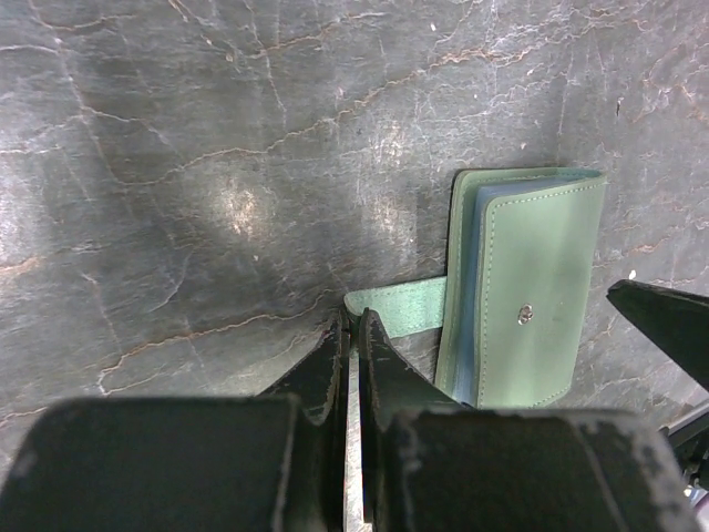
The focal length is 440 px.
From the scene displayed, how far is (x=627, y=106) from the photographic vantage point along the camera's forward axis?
0.20 meters

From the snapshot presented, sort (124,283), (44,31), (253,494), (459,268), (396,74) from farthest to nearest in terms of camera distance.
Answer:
(459,268) → (396,74) → (124,283) → (44,31) → (253,494)

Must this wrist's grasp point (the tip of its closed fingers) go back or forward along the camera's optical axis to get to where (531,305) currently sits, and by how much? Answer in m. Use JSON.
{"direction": "forward", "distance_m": 0.030}

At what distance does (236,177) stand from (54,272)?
1.97 inches

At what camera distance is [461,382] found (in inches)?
7.40

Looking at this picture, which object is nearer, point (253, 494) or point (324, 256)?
point (253, 494)

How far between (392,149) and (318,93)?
31mm

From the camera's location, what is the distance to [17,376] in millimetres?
106

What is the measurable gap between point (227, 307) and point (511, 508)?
0.369 feet

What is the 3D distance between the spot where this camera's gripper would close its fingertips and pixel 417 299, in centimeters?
3.1

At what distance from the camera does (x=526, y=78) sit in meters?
0.17

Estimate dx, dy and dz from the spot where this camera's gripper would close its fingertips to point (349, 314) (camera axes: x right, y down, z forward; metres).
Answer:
(-0.002, -0.003, 0.002)

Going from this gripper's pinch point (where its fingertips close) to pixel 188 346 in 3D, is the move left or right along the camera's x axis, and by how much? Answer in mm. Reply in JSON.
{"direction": "left", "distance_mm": 48}

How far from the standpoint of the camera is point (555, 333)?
7.63 inches

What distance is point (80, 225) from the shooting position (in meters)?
0.10

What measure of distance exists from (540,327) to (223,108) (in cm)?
15.1

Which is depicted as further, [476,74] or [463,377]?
[463,377]

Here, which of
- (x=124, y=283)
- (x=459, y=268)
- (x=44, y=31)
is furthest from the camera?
(x=459, y=268)

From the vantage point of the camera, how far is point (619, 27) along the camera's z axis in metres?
0.18

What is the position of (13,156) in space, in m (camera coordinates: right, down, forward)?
(-0.076, -0.024, 0.094)

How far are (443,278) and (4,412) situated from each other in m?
0.14

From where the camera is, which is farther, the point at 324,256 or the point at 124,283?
the point at 324,256

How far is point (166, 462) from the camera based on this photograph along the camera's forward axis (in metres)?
0.03

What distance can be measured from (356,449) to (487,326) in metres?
0.10

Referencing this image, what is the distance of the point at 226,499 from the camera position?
29 millimetres

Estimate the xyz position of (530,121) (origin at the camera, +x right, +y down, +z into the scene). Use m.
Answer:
(0.068, -0.059, 0.173)

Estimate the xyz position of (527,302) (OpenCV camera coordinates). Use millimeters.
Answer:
(68, 14, 177)
